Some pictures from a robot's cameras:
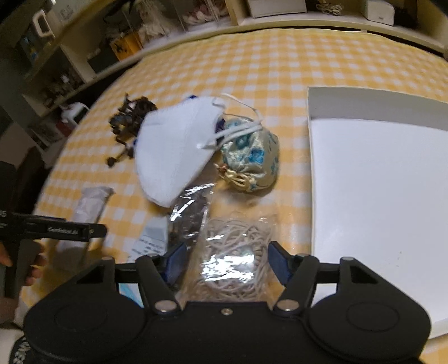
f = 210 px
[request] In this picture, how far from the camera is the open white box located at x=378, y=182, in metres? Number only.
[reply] 0.186
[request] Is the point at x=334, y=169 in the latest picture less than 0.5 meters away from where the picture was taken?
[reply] yep
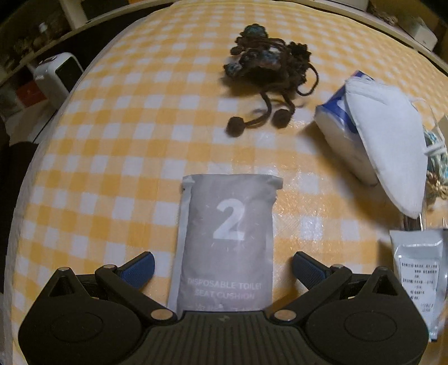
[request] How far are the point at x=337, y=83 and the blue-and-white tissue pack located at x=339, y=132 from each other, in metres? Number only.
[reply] 0.123
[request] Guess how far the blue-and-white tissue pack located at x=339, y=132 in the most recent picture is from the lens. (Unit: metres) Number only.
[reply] 0.152
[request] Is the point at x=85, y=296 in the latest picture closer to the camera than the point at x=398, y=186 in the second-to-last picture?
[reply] yep
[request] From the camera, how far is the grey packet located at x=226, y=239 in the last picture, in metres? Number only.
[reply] 0.133
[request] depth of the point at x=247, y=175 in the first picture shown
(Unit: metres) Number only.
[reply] 0.207
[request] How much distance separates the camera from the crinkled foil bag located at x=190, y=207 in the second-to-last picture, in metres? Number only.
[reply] 0.213
